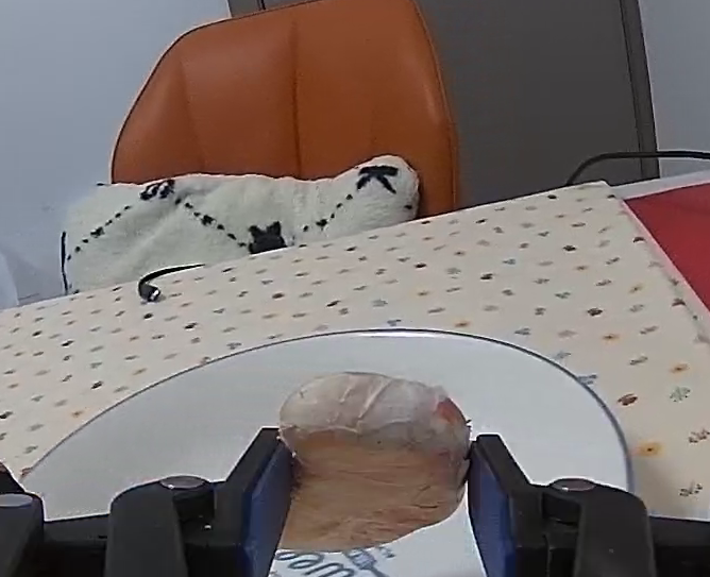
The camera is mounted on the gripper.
Which lies at a shorter distance from the camera: the spot at pixel (301, 139) or the spot at pixel (625, 141)?
a. the spot at pixel (301, 139)
b. the spot at pixel (625, 141)
a
For this photo, is the spot at pixel (550, 326) or the spot at pixel (21, 11) closer to the camera?
a. the spot at pixel (21, 11)
b. the spot at pixel (550, 326)
b
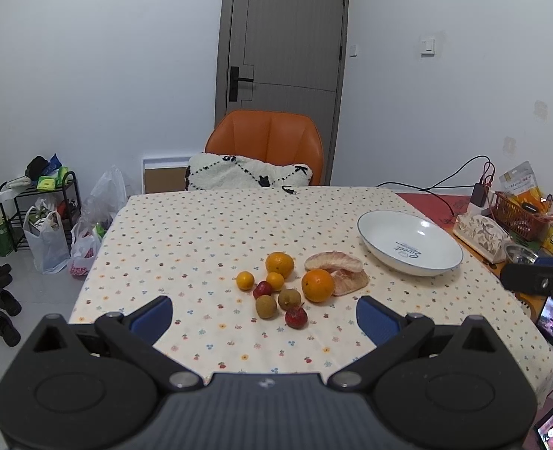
Which lies at a shorter distance from the camera: the spot at pixel (275, 332) or the spot at pixel (385, 234)?
a. the spot at pixel (275, 332)
b. the spot at pixel (385, 234)
a
For this photo, is the spot at pixel (411, 262) or the spot at pixel (62, 163) closer to the camera?
a. the spot at pixel (411, 262)
b. the spot at pixel (62, 163)
a
